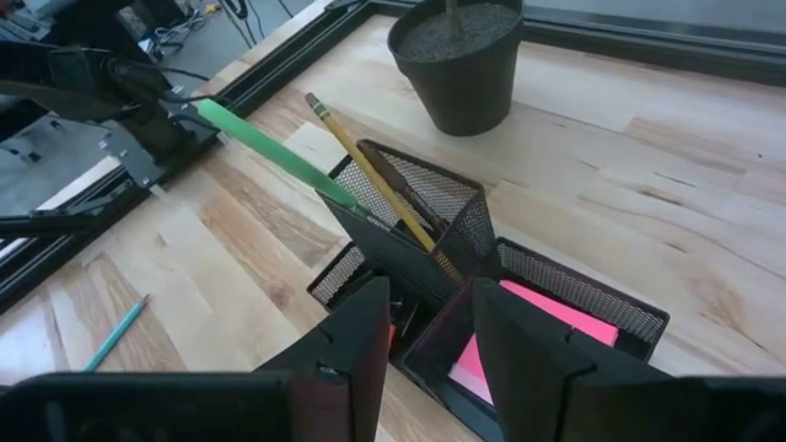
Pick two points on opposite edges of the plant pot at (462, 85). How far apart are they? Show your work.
Physical size ~ 10.0 cm
Edge pixels: (399, 68), (513, 68)
Apparent size = 513 - 399 = 114 px
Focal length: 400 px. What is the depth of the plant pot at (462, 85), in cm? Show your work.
Distance = focal length * physical size / apparent size = 400 * 10.0 / 114 = 35.1 cm
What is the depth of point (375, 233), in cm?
24.7
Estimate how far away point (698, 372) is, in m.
0.23
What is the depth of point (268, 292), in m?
0.36
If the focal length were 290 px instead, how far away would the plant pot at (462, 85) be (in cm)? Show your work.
Distance = focal length * physical size / apparent size = 290 * 10.0 / 114 = 25.4 cm
